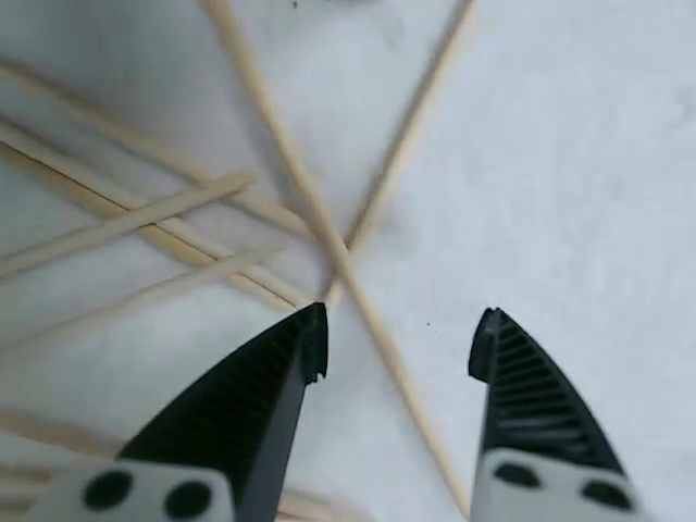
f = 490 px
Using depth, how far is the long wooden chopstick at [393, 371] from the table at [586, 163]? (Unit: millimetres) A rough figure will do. About 89 mm
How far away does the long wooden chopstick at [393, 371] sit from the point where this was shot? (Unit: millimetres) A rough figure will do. About 166 mm
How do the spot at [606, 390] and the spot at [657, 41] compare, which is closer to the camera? The spot at [657, 41]
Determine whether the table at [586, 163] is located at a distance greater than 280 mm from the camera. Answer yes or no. No
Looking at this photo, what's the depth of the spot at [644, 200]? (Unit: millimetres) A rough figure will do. About 152 mm
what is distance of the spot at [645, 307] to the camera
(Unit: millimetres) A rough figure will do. About 159 mm
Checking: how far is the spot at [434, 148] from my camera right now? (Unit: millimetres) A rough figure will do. About 150 mm
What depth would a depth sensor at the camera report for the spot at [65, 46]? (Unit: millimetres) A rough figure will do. About 147 mm
